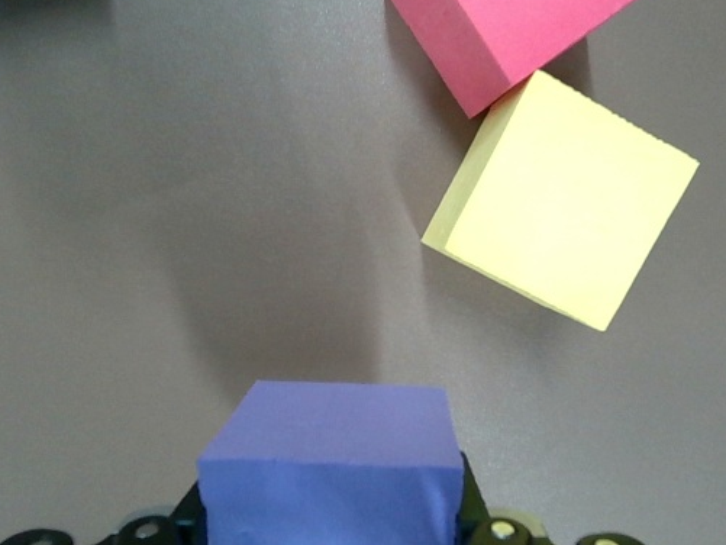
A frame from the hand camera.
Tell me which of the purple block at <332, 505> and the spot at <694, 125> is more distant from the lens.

In terms of distance to the camera, between the purple block at <332, 505> and the spot at <694, 125> the larger belongs to the spot at <694, 125>.

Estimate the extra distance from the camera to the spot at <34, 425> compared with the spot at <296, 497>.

The front-to-back separation from the spot at <296, 497> back to the spot at <34, 425> is 11.7 cm.

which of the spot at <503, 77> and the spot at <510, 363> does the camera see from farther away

Looking at the spot at <503, 77> and the spot at <510, 363>, the one further back is the spot at <510, 363>.

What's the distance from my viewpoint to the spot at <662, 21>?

The distance from the camera to the spot at <662, 21> is 22.9 cm.

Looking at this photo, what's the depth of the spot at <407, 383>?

The picture puts the spot at <407, 383> at a depth of 24.1 cm.

